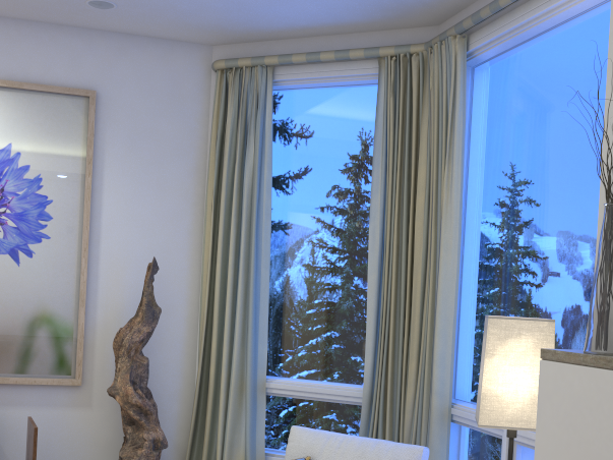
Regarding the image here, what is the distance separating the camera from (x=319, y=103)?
4531 millimetres

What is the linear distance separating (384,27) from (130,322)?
1.85 metres

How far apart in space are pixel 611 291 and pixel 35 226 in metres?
3.15

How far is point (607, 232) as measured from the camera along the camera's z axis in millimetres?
2055

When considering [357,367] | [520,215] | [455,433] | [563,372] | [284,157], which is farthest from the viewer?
[284,157]

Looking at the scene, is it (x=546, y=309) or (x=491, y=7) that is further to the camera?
(x=491, y=7)

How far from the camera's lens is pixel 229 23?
4.37 meters

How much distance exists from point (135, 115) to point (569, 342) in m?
2.53

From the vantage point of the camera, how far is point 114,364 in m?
4.51

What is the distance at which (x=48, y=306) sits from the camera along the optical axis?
443 centimetres

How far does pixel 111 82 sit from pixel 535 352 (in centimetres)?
284

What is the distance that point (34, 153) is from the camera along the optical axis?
4459 mm

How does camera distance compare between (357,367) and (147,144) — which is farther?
(147,144)

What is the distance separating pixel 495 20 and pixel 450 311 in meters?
1.18

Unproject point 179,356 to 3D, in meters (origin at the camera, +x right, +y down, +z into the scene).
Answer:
(-0.66, 0.65, 4.61)

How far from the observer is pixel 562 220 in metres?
3.21

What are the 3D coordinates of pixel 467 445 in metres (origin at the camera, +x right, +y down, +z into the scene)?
(0.66, 0.88, 3.61)

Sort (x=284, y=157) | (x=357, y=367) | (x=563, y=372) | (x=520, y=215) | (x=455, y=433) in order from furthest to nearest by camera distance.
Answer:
(x=284, y=157) → (x=357, y=367) → (x=455, y=433) → (x=520, y=215) → (x=563, y=372)

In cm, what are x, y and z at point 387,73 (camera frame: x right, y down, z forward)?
(38, -72, 424)

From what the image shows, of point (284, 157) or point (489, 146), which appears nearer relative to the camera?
point (489, 146)

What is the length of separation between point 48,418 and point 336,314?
152 cm

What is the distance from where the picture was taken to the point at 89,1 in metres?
4.15

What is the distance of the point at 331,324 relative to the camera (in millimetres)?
4388
